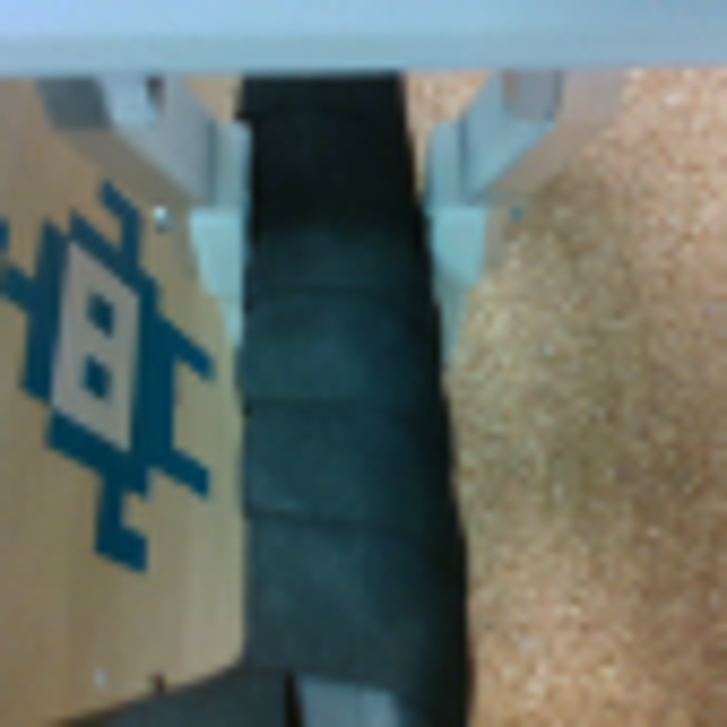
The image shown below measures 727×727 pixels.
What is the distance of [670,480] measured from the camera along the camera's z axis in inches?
9.89

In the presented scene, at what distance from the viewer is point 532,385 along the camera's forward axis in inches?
10.95

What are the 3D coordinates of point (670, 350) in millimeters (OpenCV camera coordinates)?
(87, -4, 266)

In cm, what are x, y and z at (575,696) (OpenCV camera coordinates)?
(5.3, 8.7, 23.9)

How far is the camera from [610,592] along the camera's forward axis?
0.25 m

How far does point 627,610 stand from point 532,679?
1.24 inches

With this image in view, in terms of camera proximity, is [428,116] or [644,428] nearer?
[644,428]

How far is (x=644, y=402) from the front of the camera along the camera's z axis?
0.862ft

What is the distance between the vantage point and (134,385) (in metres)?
0.14

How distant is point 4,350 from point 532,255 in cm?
20.5

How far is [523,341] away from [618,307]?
0.03m

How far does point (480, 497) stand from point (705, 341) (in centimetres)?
7.9

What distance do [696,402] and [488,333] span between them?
0.218 feet

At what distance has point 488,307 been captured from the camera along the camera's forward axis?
294mm

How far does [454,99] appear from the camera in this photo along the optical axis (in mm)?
311

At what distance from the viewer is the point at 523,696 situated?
0.799 feet

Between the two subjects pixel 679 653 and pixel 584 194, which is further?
pixel 584 194

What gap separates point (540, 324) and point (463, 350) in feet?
0.09

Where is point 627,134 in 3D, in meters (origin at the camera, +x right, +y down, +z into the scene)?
(0.083, -0.075, 0.299)

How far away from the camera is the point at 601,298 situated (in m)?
0.28
